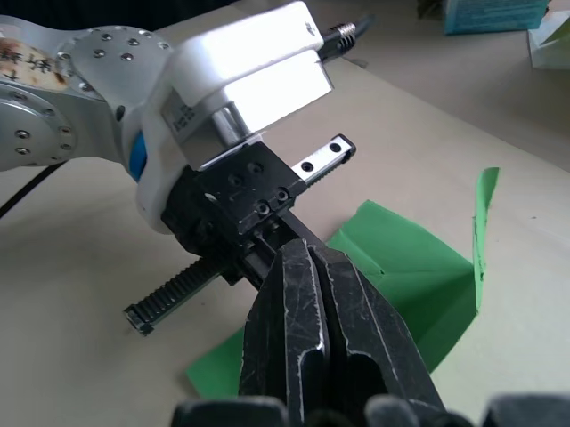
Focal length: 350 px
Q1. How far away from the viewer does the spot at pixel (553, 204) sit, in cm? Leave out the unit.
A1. 20.6

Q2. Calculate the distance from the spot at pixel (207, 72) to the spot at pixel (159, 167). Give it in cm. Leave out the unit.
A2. 6.0

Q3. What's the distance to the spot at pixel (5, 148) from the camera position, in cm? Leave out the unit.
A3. 15.3

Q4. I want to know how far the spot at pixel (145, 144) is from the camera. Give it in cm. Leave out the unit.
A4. 14.2

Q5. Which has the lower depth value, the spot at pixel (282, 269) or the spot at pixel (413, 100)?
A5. spot at pixel (282, 269)

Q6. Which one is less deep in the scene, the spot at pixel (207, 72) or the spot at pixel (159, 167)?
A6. spot at pixel (207, 72)

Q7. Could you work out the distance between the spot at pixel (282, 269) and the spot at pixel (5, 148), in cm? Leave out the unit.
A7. 15.2

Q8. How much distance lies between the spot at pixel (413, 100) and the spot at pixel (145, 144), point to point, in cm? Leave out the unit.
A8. 24.5

